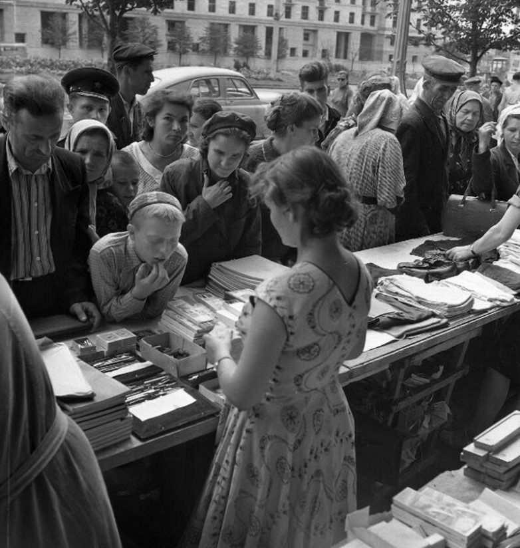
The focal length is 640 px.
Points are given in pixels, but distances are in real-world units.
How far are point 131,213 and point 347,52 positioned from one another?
12.7 ft

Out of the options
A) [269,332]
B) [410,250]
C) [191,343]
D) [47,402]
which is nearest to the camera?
[47,402]

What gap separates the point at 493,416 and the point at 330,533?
188cm

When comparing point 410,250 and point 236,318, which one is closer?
point 236,318

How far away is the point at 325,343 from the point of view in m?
1.76

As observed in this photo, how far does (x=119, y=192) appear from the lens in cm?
304

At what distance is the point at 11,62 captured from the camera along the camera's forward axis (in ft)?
9.00

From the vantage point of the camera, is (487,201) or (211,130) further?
(487,201)

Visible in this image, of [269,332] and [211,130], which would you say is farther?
[211,130]

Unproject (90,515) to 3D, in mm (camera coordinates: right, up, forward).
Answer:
(-295, -420, 1118)

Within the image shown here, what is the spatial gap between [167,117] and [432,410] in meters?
2.07

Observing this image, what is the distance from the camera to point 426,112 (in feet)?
14.2

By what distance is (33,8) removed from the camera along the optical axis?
381 centimetres

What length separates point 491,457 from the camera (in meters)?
1.96

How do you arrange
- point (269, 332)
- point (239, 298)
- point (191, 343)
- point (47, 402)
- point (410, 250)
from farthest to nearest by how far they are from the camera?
point (410, 250) → point (239, 298) → point (191, 343) → point (269, 332) → point (47, 402)

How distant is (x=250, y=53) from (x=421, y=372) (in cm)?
276

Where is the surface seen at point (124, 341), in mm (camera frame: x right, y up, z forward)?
(-489, -244, 2328)

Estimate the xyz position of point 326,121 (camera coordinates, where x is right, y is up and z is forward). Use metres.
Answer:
(0.56, 1.27, 5.36)

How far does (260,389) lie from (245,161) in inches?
84.4

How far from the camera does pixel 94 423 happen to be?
178 centimetres

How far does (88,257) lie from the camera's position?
101 inches

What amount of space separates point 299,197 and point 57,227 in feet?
3.88

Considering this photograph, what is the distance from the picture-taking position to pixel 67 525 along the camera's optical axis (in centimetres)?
109
